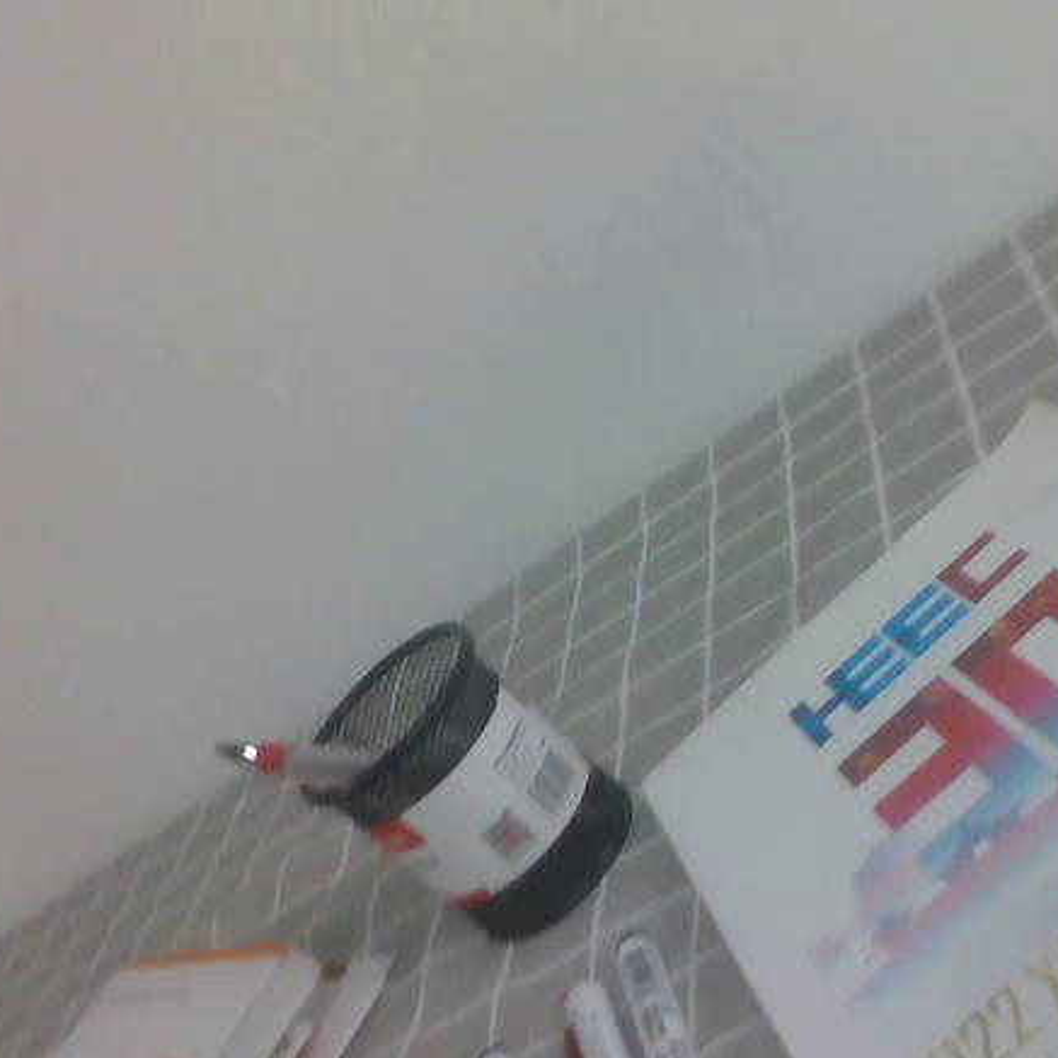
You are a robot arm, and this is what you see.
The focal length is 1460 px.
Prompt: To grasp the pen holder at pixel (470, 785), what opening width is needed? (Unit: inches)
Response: To grasp the pen holder at pixel (470, 785), the gripper must open about 2.9 inches.

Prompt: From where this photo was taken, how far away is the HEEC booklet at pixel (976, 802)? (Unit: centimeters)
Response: The HEEC booklet at pixel (976, 802) lies at roughly 41.1 centimeters from the camera.

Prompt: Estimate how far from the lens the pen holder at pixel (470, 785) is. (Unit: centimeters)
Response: The z-distance from the camera to the pen holder at pixel (470, 785) is 54.1 centimeters.

